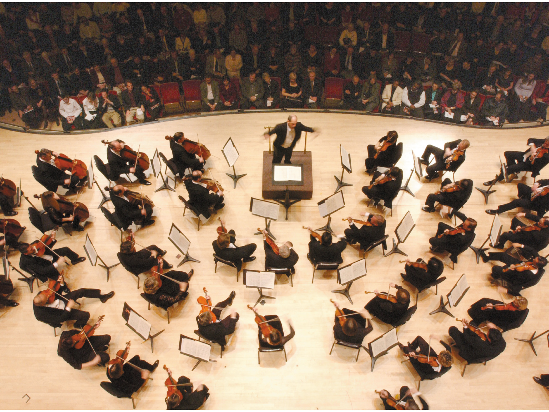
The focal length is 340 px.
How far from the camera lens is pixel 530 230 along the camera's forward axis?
5340 millimetres

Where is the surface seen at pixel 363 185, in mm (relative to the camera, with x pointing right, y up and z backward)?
(1812, 413, -6893)

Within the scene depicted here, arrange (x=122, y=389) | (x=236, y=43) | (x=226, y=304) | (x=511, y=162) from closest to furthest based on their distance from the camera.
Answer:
(x=122, y=389), (x=226, y=304), (x=511, y=162), (x=236, y=43)

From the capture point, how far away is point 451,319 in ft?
16.7

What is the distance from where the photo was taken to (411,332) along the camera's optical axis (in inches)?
195

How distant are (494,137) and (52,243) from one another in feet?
29.6

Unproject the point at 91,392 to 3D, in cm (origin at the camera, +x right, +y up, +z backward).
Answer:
(-241, -247, -456)

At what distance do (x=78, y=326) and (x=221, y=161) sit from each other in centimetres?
401

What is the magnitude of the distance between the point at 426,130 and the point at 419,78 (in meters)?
2.09

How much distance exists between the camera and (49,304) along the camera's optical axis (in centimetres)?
465

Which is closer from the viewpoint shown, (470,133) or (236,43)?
(470,133)

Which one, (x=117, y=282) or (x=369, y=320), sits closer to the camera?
(x=369, y=320)

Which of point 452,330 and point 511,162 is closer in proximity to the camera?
point 452,330

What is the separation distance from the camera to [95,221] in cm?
643

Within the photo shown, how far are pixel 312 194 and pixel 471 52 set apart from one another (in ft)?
21.4

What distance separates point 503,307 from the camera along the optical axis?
4419 mm

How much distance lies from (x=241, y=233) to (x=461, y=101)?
6.48m

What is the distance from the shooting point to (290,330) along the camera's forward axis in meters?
4.76

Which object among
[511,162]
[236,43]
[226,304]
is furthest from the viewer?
[236,43]

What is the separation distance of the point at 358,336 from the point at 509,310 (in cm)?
203

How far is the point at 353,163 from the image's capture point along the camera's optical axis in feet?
23.9

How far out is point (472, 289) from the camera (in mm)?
5404

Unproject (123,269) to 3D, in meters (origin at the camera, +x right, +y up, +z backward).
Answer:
(-2.53, -1.06, -5.76)
